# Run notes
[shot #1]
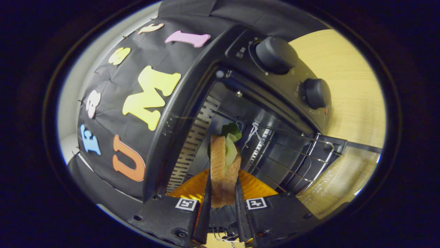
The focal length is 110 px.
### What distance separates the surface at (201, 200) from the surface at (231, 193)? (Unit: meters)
0.039 metres

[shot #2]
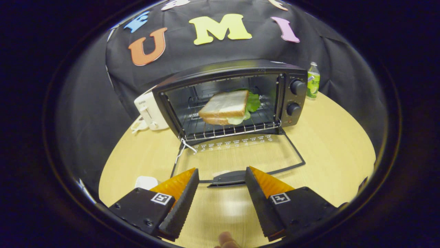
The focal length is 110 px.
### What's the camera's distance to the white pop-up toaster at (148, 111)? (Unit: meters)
0.303 metres

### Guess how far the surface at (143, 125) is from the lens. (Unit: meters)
0.405 metres

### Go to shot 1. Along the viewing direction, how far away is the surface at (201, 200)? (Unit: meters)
0.074 metres

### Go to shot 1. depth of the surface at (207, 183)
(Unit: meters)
0.101 metres

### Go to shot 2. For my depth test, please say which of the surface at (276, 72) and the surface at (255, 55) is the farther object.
the surface at (255, 55)

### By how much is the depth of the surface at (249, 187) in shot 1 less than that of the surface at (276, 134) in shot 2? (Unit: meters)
0.167 metres

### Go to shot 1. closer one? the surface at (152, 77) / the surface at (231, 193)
the surface at (231, 193)

